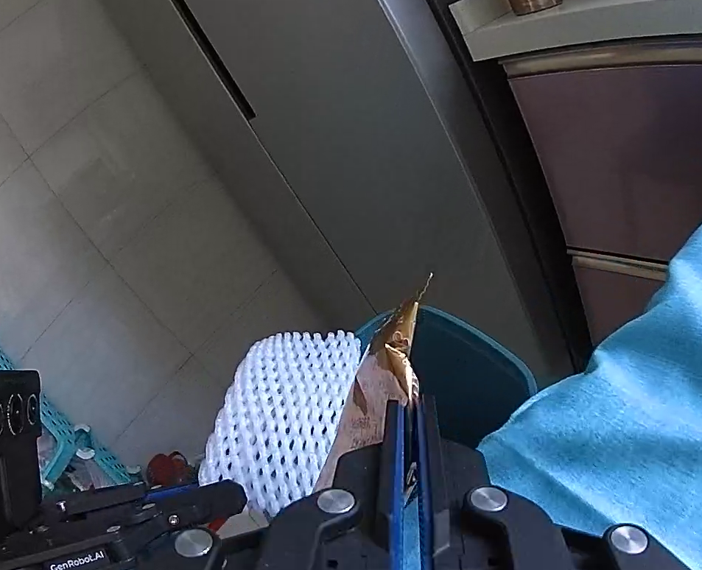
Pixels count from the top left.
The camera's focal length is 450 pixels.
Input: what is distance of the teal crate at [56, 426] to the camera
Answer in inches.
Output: 38.3
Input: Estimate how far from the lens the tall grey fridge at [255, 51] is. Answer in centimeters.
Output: 70.1
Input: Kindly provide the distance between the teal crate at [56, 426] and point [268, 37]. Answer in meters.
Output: 1.049
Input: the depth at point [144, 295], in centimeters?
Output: 125.0
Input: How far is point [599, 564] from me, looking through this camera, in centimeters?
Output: 5.7
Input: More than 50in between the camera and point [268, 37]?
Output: no
